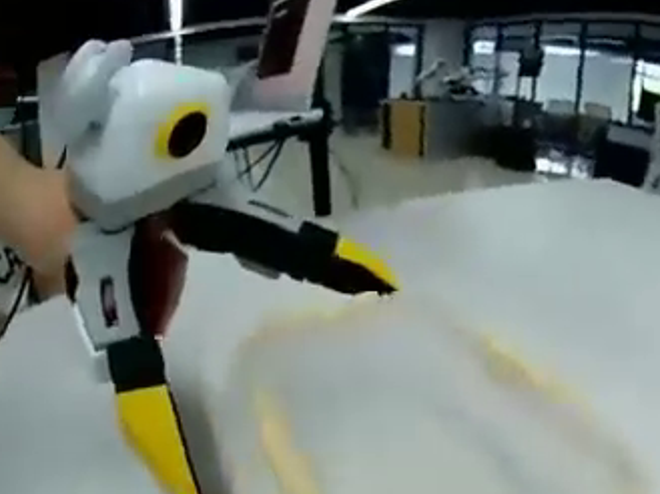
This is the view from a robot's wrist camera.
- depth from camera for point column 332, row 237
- 0.8ft
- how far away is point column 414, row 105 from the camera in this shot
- 16.4ft
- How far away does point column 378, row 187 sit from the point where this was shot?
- 12.9ft
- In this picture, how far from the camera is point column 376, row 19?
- 17.5ft
